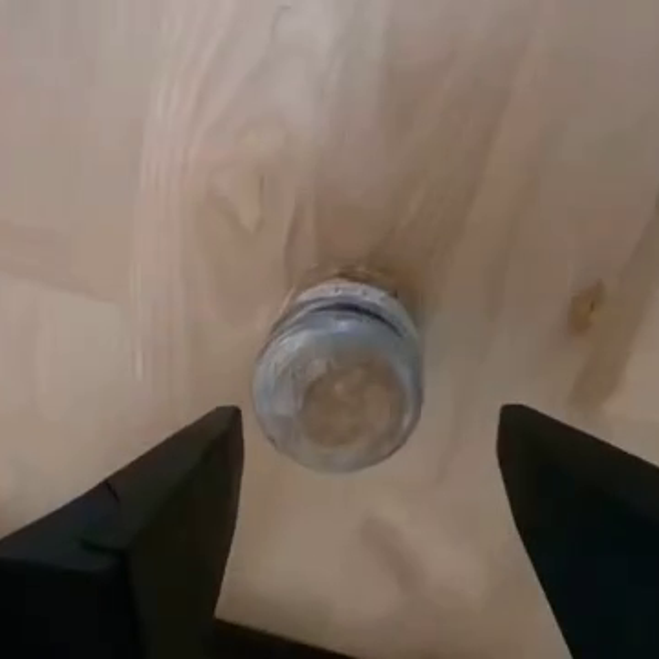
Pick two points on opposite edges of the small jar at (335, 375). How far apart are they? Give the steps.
Actual size ~ 3.6 cm
Edge pixels: (255, 375), (421, 375)
Size in pixels = 421 - 255 = 166 px
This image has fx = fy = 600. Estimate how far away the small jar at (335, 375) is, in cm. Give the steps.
Distance = focal length * actual size / size in pixels = 600 * 3.6 / 166 = 13.0 cm
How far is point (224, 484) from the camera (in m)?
0.096
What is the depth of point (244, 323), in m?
0.179
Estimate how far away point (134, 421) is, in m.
0.196
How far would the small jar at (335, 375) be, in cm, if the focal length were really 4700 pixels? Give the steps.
Distance = focal length * actual size / size in pixels = 4700 * 3.6 / 166 = 101.9 cm
